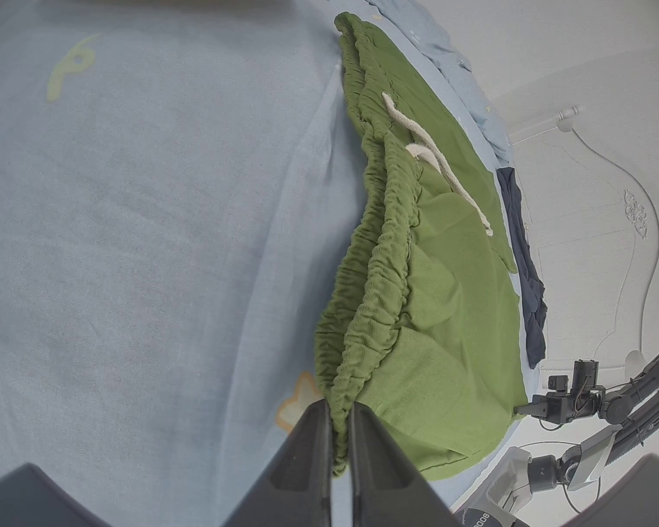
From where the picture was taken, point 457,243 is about 134mm away.
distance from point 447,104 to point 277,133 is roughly 495mm
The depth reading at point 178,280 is 71mm.
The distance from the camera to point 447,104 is 403mm.
